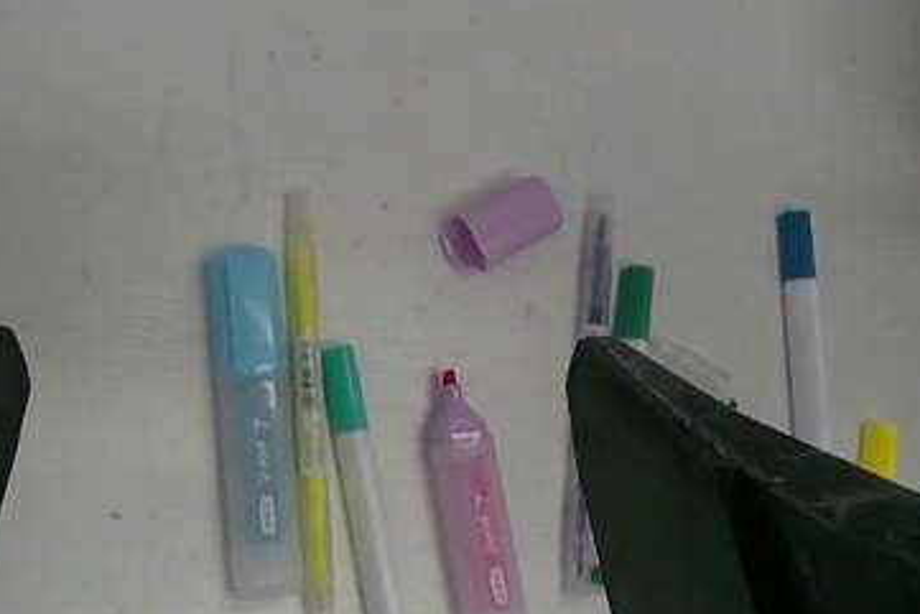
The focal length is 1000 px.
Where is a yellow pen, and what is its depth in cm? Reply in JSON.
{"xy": [299, 207], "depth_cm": 36.6}
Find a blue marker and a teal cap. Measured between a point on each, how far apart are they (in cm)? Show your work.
Blue marker: at (240, 273), depth ≈ 34.5 cm
Teal cap: at (342, 393), depth ≈ 35.2 cm
Offset in the image plane ≈ 5.5 cm
Depth offset = 35.2 - 34.5 = 0.7 cm
Total distance = sqrt(offset in the image plane^2 + depth offset^2) = sqrt(5.5^2 + 0.7^2) = 5.5 cm
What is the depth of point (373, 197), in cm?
37.7
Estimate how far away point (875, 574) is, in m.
0.067
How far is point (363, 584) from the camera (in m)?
0.347
